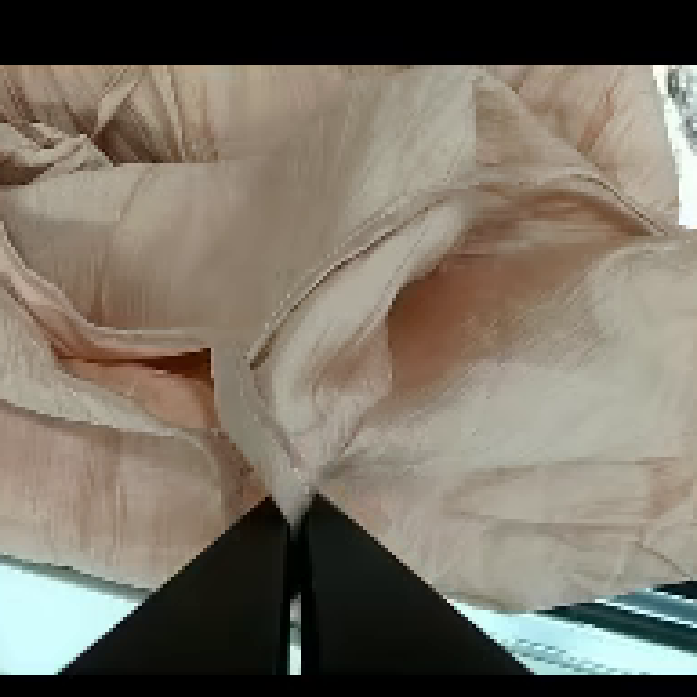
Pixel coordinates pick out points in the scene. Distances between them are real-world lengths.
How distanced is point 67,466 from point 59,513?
24 mm

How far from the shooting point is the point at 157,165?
363 millimetres

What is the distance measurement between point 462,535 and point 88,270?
200 mm

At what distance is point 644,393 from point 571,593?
9.9 centimetres

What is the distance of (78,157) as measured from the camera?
1.201 ft

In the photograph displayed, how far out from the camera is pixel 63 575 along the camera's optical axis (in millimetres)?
424

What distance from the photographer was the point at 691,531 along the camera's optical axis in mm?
369

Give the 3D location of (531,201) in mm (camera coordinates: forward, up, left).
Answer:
(352, 60, -74)

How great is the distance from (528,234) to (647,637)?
0.19 metres

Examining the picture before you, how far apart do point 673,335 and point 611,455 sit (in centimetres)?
5.6

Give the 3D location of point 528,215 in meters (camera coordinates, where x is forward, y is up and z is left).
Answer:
(0.357, 0.055, -0.074)

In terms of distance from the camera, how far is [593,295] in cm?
32.2

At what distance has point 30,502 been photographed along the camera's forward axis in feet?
1.28

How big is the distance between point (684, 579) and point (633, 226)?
0.15 m

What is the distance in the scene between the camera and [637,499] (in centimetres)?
36.7

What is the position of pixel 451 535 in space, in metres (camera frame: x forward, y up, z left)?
(0.362, -0.082, -0.045)

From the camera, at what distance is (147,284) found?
0.36m

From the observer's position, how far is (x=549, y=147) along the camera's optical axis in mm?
350
